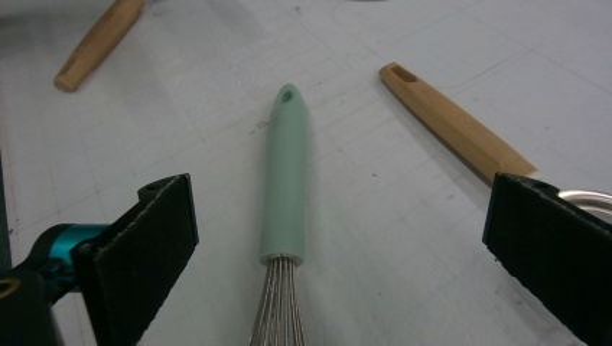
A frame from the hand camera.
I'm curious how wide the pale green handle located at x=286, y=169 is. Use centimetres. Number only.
2
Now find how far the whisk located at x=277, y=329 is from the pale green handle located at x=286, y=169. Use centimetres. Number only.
8
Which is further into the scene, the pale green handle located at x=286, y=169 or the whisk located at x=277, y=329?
pale green handle
